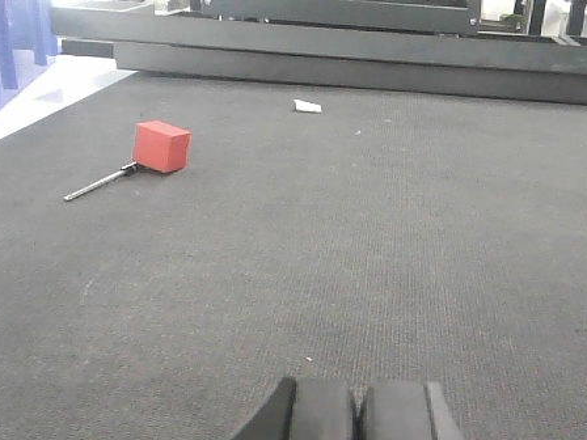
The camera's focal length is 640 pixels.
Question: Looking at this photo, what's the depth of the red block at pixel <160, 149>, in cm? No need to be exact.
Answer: About 60 centimeters

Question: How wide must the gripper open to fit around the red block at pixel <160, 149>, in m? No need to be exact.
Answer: About 0.05 meters

